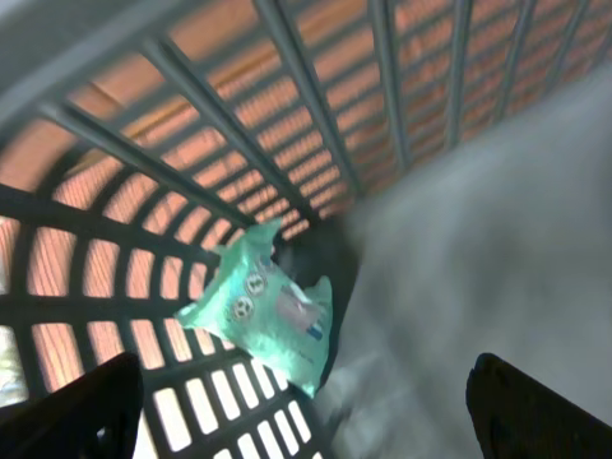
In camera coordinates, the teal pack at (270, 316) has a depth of 24.0 cm.
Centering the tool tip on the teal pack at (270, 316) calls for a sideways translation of 1.9 cm to the left.
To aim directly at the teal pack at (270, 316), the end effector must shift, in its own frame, down.
